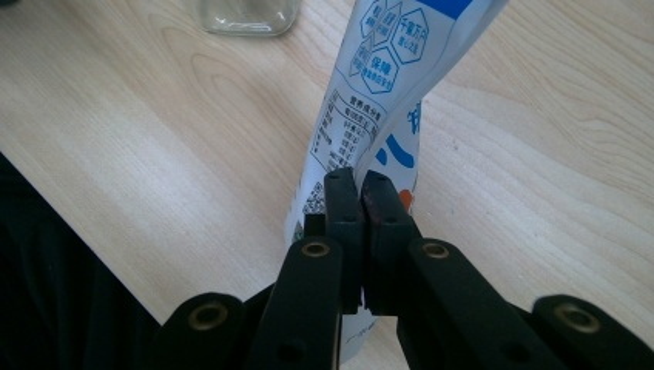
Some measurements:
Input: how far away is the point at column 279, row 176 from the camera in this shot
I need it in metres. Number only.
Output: 0.220
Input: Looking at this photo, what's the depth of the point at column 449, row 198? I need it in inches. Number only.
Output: 8.5
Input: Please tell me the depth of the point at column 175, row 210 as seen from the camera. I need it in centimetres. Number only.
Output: 22.0
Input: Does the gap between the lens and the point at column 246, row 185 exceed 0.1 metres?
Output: yes
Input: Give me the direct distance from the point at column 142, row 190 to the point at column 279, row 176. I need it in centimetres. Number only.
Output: 9.2
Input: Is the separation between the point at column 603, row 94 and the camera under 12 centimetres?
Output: no
